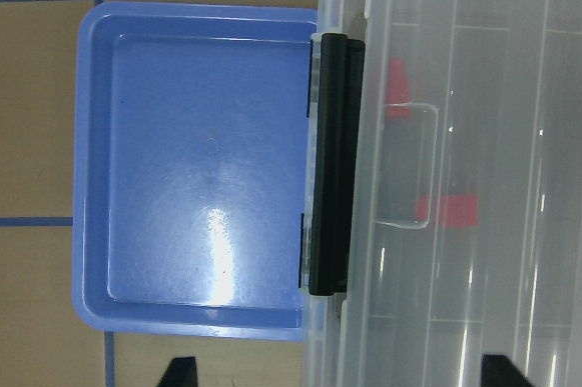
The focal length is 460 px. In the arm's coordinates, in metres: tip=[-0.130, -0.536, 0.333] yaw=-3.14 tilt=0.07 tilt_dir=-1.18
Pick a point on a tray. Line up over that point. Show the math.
Tray: pixel (203, 172)
Going straight down, the gripper lands at: (330, 268)
Error right in the picture ~ -0.128 m
Error up in the picture ~ 0.066 m
Picture right, in the arm's axes = (cos(yaw), sin(yaw)) = (cos(-3.14), sin(-3.14)) = (-1.000, -0.002)
Picture up, in the arm's axes = (-sin(yaw), cos(yaw)) = (0.002, -1.000)
Move = error right * picture right + error up * picture up = -0.128 * (-1.000, -0.002) + 0.066 * (0.002, -1.000) = (0.128, -0.066) m
Goal = tip + move = (-0.130, -0.536) + (0.128, -0.066) = (-0.002, -0.602) m
Distance to move = sqrt(0.128**2 + (-0.066)**2) = 0.144 m
Lined up before moving (within 0.02 m)? 0.144 >= 0.02, so no
